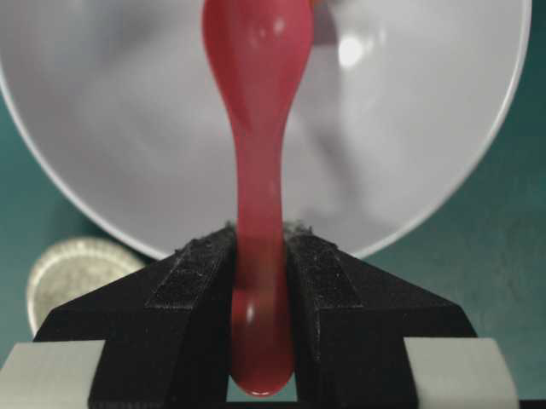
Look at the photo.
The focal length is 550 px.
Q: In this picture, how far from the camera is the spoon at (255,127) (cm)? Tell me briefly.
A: Roughly 16.5cm from the viewpoint.
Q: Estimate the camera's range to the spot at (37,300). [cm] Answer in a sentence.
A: It's about 24.2cm away.
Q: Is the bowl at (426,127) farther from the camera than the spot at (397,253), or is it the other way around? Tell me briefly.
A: The spot at (397,253), I'd say.
